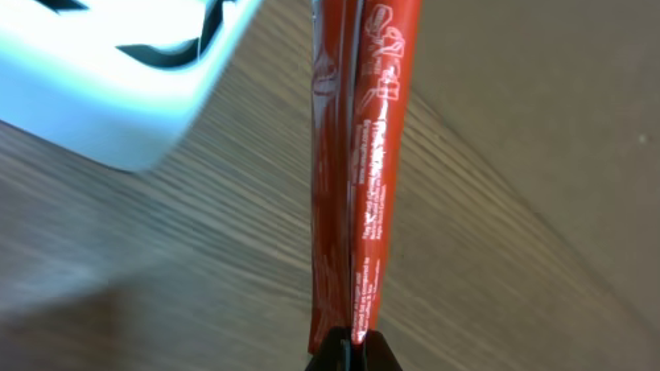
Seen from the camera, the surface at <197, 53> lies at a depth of 14.7 cm.
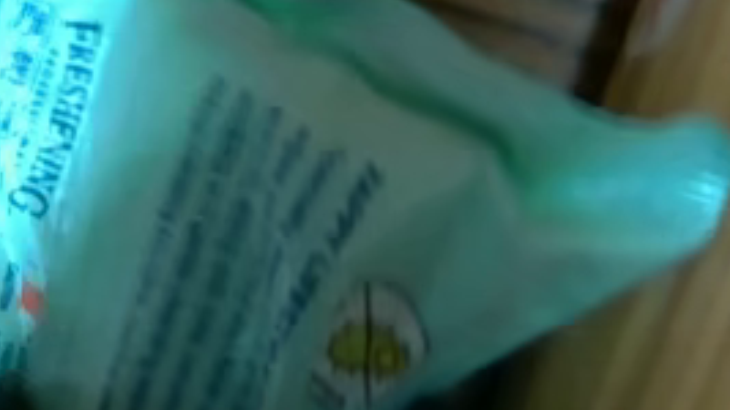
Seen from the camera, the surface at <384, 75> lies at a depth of 8.2 cm.
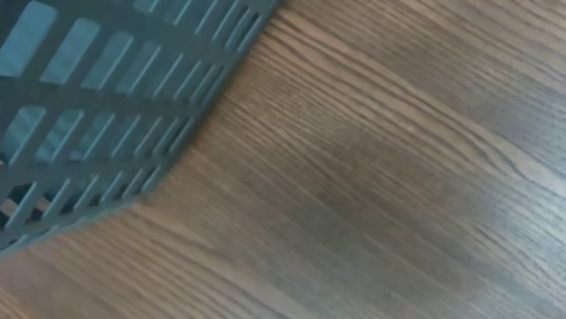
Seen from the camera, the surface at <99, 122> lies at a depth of 26.9 cm.
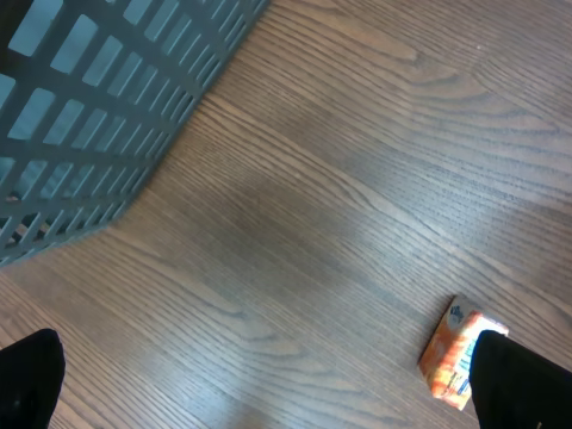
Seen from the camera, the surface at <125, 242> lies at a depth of 38.0 cm.
